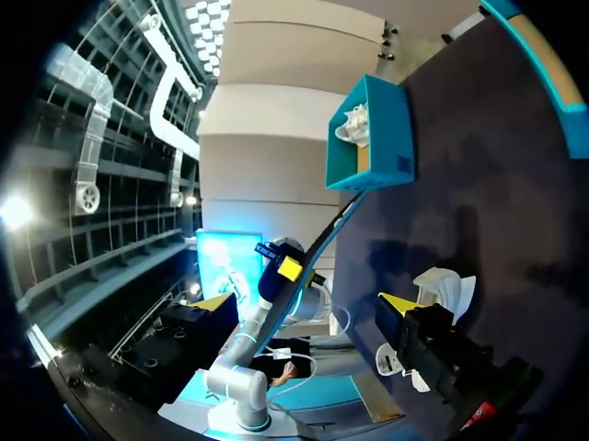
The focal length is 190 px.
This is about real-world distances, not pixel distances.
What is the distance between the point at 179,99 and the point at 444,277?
22.609ft

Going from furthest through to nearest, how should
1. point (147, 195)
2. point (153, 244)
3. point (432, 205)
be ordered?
point (153, 244)
point (147, 195)
point (432, 205)

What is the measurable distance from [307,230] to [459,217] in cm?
185.9

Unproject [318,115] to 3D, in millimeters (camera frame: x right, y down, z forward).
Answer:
(114, -1103, 1700)

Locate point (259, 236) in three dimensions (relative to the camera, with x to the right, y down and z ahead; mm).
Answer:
(-428, 94, 1715)

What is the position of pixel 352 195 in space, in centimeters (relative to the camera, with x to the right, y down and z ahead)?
(20.3, -13.8, 83.9)

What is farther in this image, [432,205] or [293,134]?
[293,134]

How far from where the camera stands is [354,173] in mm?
785

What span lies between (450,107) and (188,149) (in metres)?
6.36

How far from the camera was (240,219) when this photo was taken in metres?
1.98

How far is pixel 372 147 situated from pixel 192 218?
7.02 meters

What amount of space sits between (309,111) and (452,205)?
177.8 cm

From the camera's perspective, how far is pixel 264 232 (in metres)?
2.05

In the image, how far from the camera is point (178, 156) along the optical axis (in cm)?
472.3

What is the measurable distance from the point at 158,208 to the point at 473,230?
22.044 feet

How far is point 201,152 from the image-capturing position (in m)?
1.56

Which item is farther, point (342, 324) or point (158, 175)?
point (158, 175)

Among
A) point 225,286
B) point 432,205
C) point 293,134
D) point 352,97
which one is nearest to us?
point 432,205

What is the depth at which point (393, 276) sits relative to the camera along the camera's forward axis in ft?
1.71

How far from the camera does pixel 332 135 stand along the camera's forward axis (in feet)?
2.48

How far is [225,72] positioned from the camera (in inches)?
56.32

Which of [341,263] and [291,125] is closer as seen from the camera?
[341,263]

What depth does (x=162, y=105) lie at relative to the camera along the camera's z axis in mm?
2951
